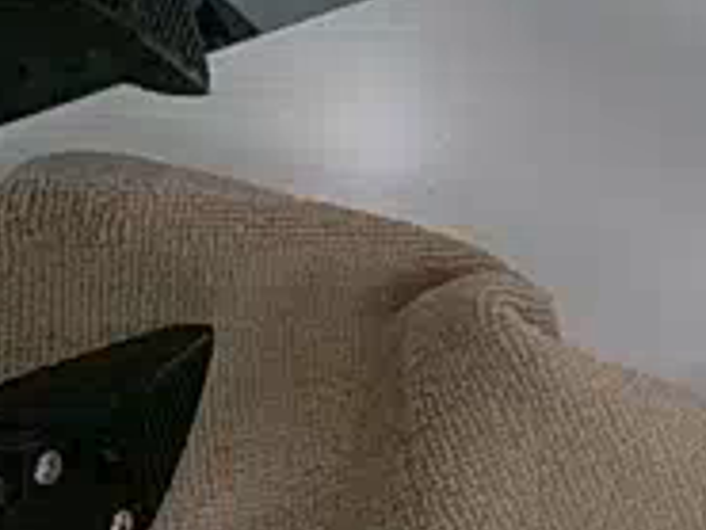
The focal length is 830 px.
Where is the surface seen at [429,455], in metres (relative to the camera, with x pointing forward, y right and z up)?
(0.181, 0.017, -0.041)

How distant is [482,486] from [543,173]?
0.111 m

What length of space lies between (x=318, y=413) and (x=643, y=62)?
6.59 inches

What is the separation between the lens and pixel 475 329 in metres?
0.182

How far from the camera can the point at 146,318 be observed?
205mm

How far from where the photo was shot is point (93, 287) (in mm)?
202

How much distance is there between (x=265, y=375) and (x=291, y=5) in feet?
3.620

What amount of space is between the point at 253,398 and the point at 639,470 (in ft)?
0.297

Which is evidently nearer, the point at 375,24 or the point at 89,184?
the point at 89,184

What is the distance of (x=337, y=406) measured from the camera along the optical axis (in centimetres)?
20.3

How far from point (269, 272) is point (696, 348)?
12.9cm

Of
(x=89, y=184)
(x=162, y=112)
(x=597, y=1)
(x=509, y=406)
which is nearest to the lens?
(x=509, y=406)

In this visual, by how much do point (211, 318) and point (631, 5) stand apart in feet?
0.612

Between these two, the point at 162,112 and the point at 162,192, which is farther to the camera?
the point at 162,112

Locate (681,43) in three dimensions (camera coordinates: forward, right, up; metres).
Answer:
(0.282, 0.119, 0.081)

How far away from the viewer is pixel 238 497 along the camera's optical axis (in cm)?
19.9

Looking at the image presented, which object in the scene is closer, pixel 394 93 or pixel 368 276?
pixel 368 276

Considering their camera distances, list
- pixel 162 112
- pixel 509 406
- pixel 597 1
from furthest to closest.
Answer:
1. pixel 597 1
2. pixel 162 112
3. pixel 509 406

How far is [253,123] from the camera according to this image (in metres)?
0.238

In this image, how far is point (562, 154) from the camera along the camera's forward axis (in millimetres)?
255

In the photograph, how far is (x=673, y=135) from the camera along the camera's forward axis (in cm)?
26.7

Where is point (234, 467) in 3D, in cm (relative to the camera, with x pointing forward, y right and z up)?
(20.0, -2.6, -4.6)

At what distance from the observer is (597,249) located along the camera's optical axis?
24.5cm
